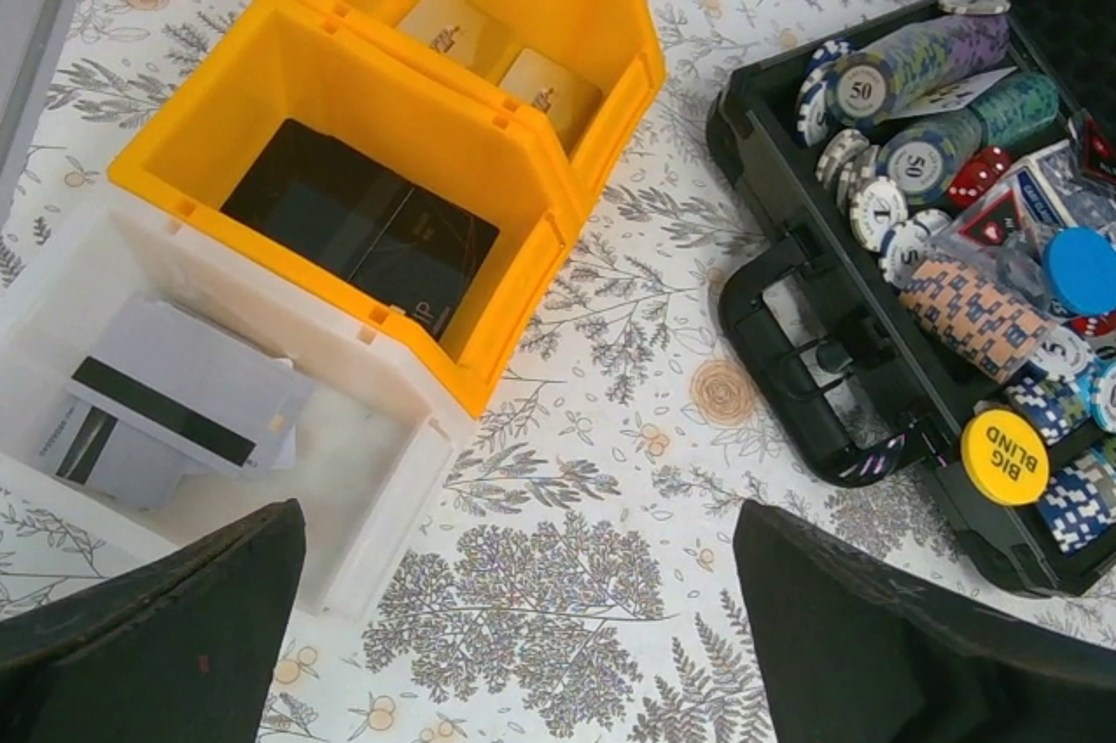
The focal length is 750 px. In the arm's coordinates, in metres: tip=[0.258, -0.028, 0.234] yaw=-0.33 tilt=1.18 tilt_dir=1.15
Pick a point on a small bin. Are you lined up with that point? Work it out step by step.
Small bin: at (385, 429)
Spot straight below the gripper: (427, 600)
Gap right in the picture ≈ -0.025 m
Gap up in the picture ≈ 0.082 m
Picture right, in the arm's axes = (cos(yaw), sin(yaw)) = (cos(-0.33), sin(-0.33)) = (0.946, -0.324)
Picture up, in the arm's axes = (-sin(yaw), cos(yaw)) = (0.324, 0.946)
Move = gap right × picture right + gap up × picture up = -0.025 × (0.946, -0.324) + 0.082 × (0.324, 0.946) = (0.003, 0.086) m
Goal = tip + move = (0.258, -0.028) + (0.003, 0.086) = (0.261, 0.058) m
Length of the move = √(0.003² + 0.086²) = 0.086 m
Lined up (within 0.02 m)? 0.086 ≥ 0.02, so no
